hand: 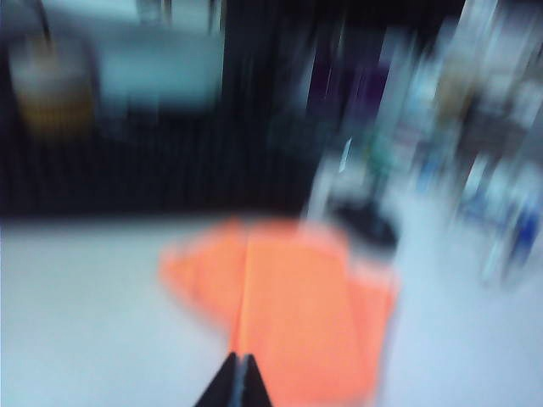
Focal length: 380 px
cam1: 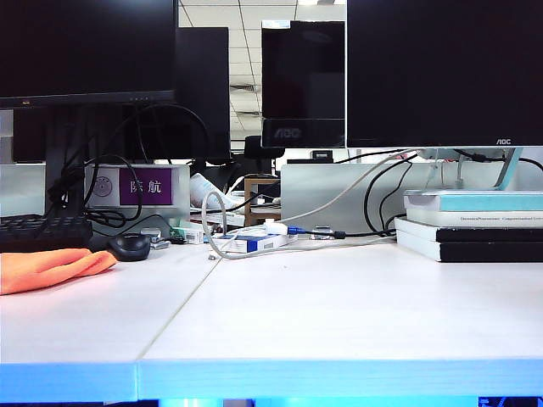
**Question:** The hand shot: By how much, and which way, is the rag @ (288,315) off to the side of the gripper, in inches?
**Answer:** Right 0.6 inches.

